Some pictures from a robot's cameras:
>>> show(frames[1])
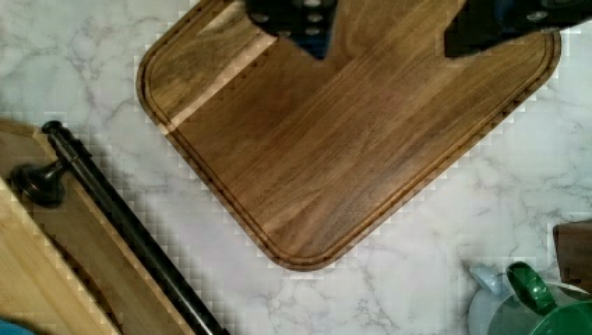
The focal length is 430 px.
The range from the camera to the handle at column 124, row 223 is 0.399 meters.
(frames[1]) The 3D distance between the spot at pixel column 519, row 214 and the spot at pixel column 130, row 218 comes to 0.392 meters.
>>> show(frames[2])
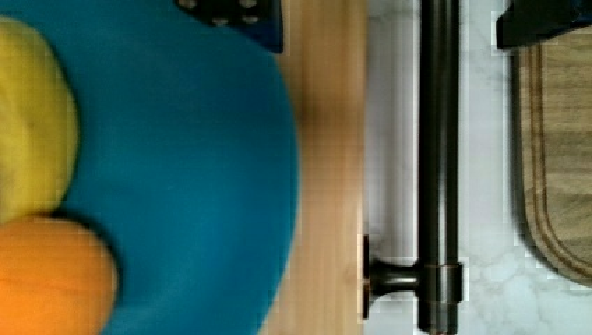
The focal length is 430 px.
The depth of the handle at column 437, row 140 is 0.233 meters.
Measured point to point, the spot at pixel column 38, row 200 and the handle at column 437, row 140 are 0.198 meters apart.
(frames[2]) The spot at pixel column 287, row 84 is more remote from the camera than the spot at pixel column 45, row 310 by 0.043 meters.
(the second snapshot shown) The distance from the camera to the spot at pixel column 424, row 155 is 0.235 meters.
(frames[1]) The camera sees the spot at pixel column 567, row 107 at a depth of 0.457 meters.
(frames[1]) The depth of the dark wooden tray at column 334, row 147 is 0.461 meters.
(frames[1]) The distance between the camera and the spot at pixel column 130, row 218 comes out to 0.403 meters.
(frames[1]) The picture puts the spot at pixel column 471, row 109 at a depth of 0.455 meters.
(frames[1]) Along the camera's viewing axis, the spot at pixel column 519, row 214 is 0.454 meters out.
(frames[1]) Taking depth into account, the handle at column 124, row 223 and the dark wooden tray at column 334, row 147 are 0.220 meters apart.
